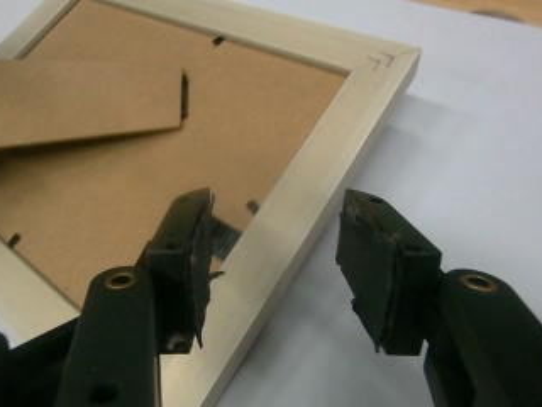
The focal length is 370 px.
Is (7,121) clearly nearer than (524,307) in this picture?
No

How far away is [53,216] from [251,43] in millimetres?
141

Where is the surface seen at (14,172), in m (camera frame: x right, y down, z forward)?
(-0.141, -0.017, 0.190)

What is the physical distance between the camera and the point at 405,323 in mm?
75

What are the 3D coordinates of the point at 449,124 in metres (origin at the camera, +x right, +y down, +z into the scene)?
(0.094, -0.042, 0.204)

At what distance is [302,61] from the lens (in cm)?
19.7

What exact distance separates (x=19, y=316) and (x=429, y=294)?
15.2cm

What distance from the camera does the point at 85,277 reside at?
0.154m

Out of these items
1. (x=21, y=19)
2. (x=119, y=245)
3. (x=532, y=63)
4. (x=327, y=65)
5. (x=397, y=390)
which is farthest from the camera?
(x=21, y=19)

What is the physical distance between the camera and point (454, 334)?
0.061 metres

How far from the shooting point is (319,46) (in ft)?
0.639

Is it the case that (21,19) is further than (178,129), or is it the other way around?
(21,19)

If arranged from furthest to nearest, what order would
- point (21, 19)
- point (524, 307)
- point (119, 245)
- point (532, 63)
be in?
1. point (21, 19)
2. point (532, 63)
3. point (119, 245)
4. point (524, 307)

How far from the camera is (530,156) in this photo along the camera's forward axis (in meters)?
0.188

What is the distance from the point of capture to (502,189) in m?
0.180

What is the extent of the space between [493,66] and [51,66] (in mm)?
248

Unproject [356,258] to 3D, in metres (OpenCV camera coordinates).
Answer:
(0.020, 0.013, 0.091)

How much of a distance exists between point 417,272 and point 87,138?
0.564 ft

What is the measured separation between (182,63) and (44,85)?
0.249ft

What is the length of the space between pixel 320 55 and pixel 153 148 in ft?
0.326

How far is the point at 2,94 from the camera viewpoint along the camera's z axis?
17.3 centimetres

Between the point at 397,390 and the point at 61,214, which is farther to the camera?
the point at 61,214

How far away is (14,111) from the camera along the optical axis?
0.566ft
